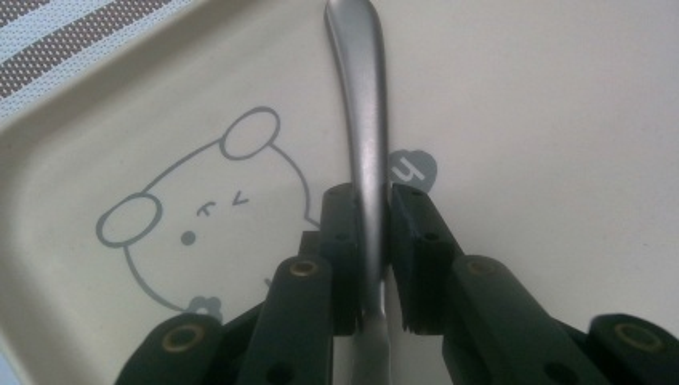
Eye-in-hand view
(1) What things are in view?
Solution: Metal utensil, pale tray, cartoon bear drawing, striped mat, black gripper
(2) How far away does the point at 500,239 sit from the point where this was shot? In metres, please.
Solution: 0.115 m
(3) Find the distance between the grey heart @ 412,167 and the camera. In metres, please.
Solution: 0.117 m
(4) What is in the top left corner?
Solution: A striped woven mat
(5) camera to the point at 66,259 distance pls
In metres, please.
Solution: 0.108 m
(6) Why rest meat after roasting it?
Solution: To help it keep its juices
(7) Which lies at the greater depth: the point at 362,267 or the point at 255,170?
Solution: the point at 255,170
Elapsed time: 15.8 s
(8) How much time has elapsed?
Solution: The elapsed time is 15.8 s.
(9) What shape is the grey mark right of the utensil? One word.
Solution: Heart
